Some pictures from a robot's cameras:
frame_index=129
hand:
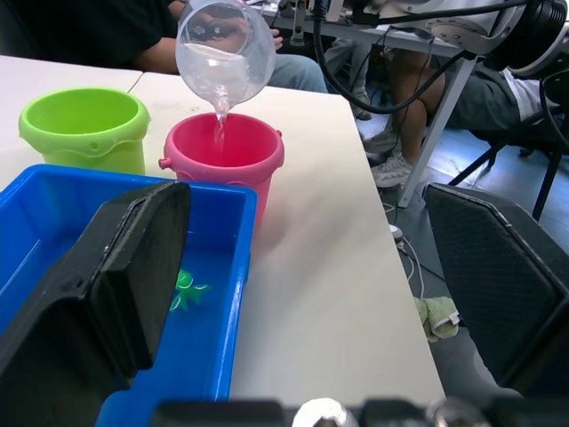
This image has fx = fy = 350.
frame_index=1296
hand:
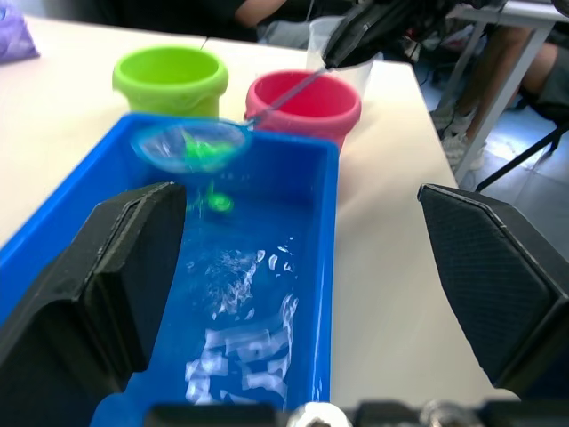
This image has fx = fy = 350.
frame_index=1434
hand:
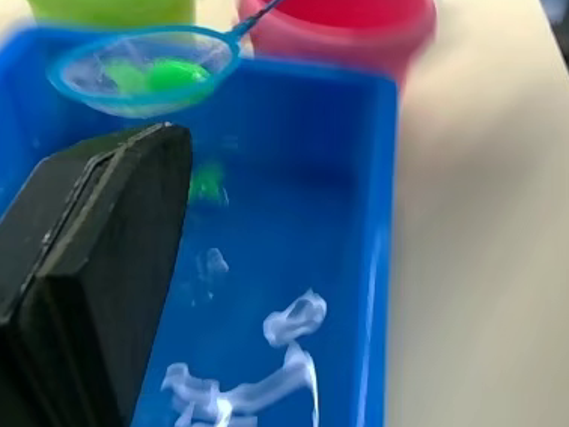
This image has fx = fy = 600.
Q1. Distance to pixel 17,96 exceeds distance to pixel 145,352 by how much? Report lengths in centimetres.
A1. About 22.1 cm

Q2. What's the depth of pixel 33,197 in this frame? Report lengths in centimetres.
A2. About 6.9 cm

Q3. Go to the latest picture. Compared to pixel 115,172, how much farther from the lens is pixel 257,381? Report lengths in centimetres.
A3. About 17.9 cm

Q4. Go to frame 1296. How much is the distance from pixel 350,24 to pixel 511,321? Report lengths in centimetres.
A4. About 24.6 cm

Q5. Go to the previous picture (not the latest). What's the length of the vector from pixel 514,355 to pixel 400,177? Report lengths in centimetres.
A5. About 35.6 cm

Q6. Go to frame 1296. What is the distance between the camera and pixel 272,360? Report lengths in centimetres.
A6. About 22.4 cm

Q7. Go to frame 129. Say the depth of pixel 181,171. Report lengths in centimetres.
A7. About 28.9 cm

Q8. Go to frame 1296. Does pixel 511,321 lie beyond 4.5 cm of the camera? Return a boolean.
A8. True

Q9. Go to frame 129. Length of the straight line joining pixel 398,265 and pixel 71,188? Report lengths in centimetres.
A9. About 30.4 cm

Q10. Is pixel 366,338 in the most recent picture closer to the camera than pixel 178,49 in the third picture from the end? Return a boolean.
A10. True

